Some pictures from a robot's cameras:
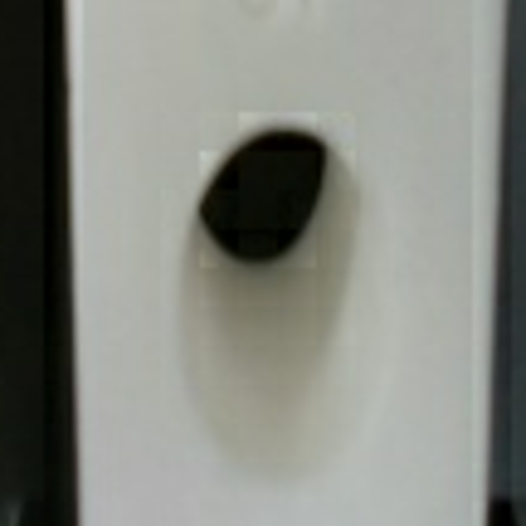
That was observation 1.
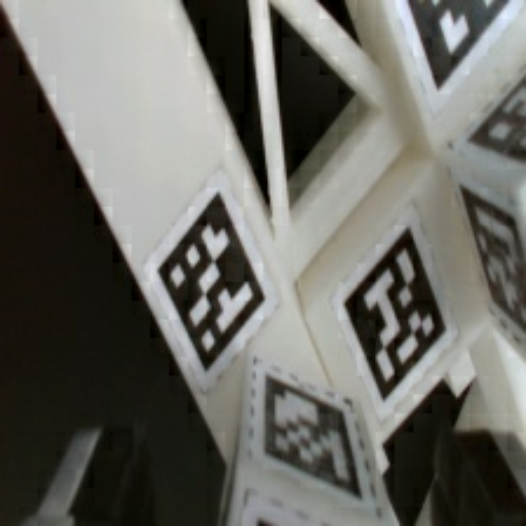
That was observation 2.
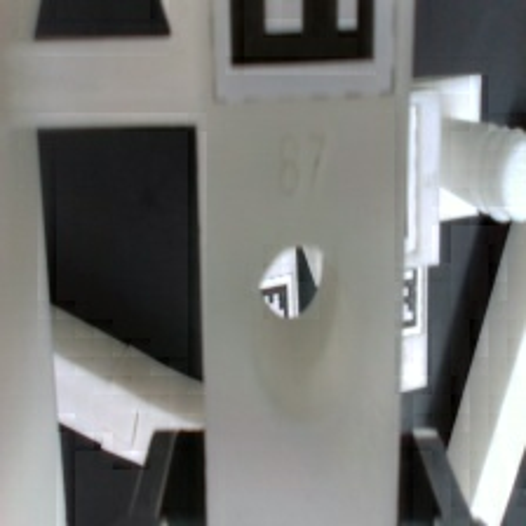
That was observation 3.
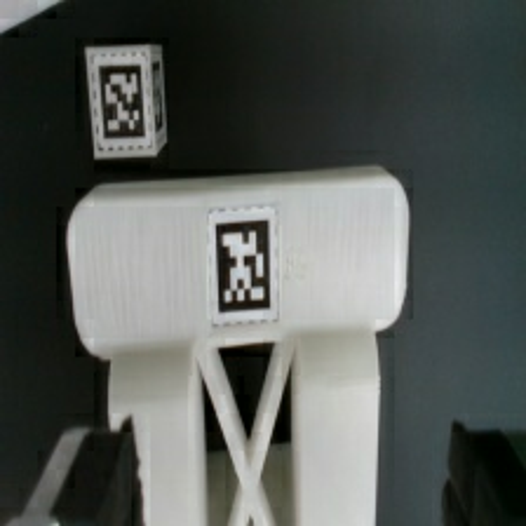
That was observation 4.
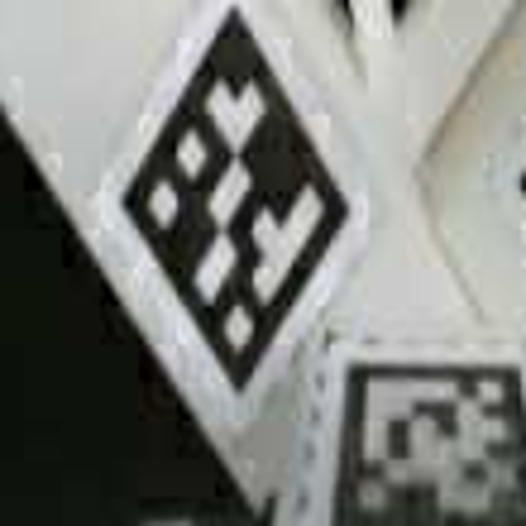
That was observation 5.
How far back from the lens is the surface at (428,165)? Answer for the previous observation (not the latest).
23.1 cm, roughly.
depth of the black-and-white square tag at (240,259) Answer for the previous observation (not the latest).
About 13.9 cm.
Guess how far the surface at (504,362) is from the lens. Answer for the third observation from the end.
I'd say 20.8 cm.
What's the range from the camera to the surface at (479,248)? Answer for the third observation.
Depth: 22.3 cm.
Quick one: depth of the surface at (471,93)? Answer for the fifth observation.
Close to 9.6 cm.
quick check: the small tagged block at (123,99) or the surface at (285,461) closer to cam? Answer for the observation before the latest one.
The small tagged block at (123,99) is closest.
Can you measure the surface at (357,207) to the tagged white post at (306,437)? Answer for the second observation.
4.1 cm
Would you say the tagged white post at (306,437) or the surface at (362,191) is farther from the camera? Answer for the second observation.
That would be the surface at (362,191).
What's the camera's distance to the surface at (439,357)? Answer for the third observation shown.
It's about 23.1 cm away.
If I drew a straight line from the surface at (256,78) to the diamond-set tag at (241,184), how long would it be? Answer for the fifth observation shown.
About 0.8 cm apart.
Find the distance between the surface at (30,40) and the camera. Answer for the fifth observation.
9.4 cm.
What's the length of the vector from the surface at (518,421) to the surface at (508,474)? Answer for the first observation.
They're about 0.4 cm apart.
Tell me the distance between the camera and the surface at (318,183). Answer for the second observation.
Its depth is about 10.7 cm.
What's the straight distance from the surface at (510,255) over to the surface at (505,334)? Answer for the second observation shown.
Straight line: 2.3 cm.
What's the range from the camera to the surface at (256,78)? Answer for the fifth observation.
Estimated at 9.2 cm.
